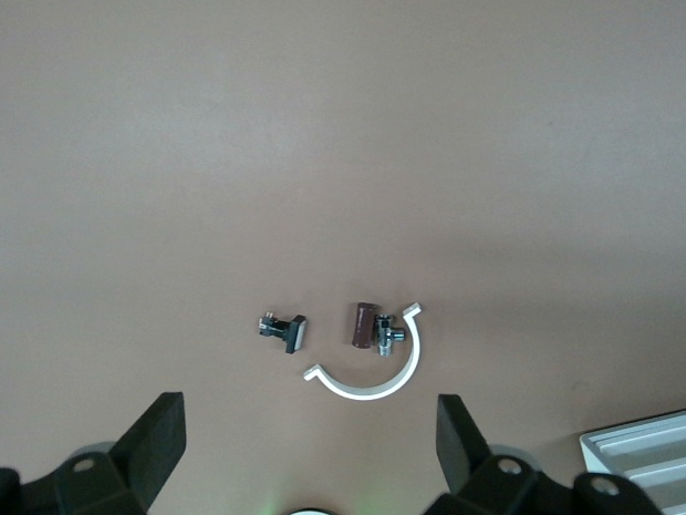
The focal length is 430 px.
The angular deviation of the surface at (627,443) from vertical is 56°.
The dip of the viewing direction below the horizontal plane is 80°.
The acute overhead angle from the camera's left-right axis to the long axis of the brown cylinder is 82°.
